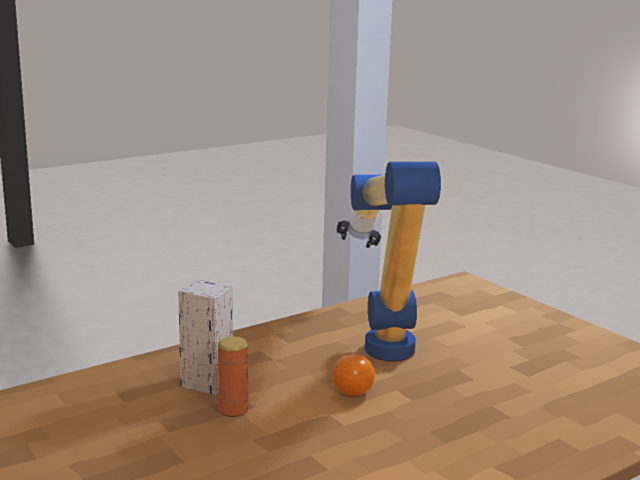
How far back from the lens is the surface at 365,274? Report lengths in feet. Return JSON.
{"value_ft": 11.6}
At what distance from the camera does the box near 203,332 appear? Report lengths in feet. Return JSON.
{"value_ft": 5.4}
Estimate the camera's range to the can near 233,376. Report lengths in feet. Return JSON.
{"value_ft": 5.1}
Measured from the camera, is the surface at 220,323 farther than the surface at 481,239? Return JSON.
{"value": false}
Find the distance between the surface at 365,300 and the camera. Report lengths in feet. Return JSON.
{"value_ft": 7.0}
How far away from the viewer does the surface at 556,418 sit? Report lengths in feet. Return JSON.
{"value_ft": 5.3}
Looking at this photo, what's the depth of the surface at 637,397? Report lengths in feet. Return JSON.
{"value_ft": 5.6}
